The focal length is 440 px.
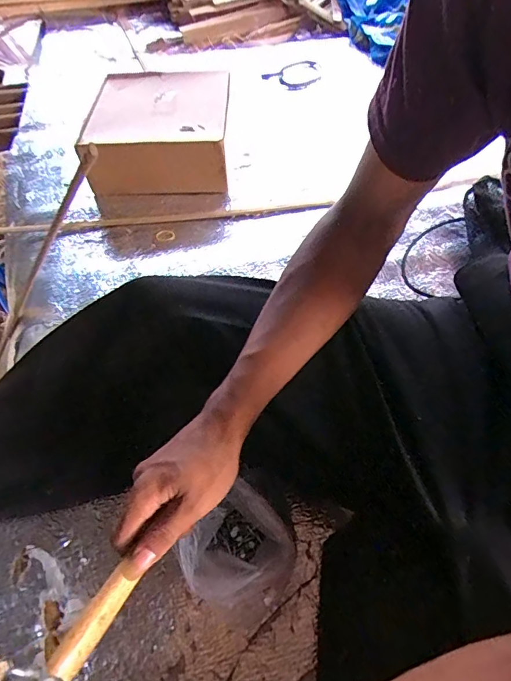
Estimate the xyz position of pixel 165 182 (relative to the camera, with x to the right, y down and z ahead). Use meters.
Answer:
(-0.157, -0.277, 0.772)

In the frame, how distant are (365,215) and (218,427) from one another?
213 mm

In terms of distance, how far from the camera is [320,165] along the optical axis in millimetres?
1060

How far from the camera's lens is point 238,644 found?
1.288 feet

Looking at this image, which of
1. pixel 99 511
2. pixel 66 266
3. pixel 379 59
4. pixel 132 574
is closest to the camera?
pixel 132 574

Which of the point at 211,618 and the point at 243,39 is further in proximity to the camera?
the point at 243,39

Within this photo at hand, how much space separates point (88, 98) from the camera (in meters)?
1.16

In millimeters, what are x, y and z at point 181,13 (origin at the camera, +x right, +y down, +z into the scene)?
(-215, -955, 1288)

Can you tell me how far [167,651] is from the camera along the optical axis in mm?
391

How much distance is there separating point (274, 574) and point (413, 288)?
17.55 inches

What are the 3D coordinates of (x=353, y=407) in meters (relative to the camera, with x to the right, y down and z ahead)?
(0.098, 0.068, 0.443)

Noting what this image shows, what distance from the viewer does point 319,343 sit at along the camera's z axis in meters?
0.39

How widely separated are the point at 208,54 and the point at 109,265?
0.83 meters

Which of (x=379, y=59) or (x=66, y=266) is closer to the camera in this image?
(x=66, y=266)

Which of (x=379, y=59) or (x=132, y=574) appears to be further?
(x=379, y=59)

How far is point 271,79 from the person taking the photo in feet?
3.44

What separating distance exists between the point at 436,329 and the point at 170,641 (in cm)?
38.1

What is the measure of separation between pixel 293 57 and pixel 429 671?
1.30m

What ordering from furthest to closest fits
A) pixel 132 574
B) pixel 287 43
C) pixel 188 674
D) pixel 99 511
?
pixel 287 43 > pixel 99 511 > pixel 188 674 > pixel 132 574

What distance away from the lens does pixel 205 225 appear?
0.76 m

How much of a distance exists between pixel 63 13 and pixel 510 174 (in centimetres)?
163.1

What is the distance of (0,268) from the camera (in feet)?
4.19

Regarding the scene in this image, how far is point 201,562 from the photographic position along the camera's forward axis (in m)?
0.40
